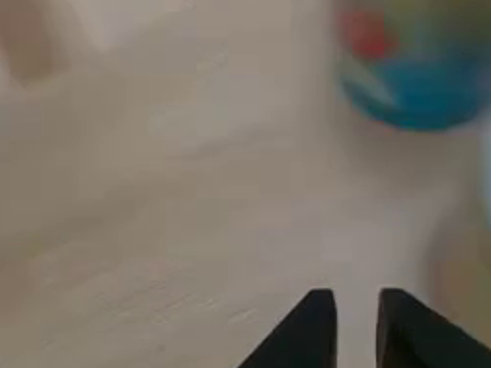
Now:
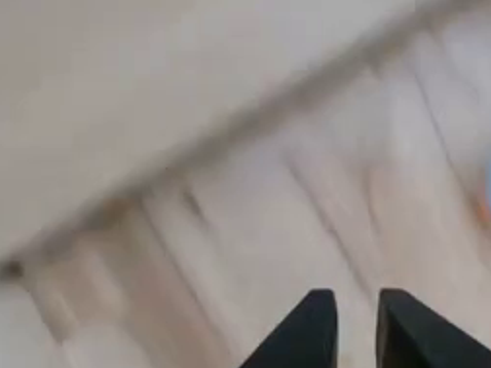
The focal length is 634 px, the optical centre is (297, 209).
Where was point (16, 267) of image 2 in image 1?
out of view
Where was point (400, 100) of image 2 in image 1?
out of view
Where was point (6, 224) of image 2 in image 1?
out of view
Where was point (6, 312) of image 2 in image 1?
out of view
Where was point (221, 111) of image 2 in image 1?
out of view
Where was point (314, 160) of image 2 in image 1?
out of view
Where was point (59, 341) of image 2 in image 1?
out of view
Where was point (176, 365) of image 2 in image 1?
out of view
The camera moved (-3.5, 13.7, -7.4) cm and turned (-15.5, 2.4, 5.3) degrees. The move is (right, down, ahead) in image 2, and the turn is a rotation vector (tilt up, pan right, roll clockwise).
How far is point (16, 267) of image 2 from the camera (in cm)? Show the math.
Same point in image 1: out of view, so can't triangulate
Depth ≈ 33.8 cm
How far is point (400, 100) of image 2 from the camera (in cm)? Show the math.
Same point in image 1: out of view, so can't triangulate
Depth ≈ 32.8 cm
